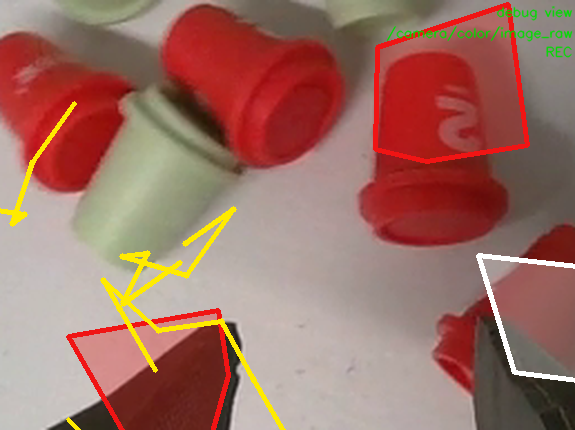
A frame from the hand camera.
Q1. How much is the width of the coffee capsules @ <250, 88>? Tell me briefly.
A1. 1.1 inches wide.

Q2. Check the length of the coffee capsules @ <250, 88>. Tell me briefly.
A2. close to 1.8 inches

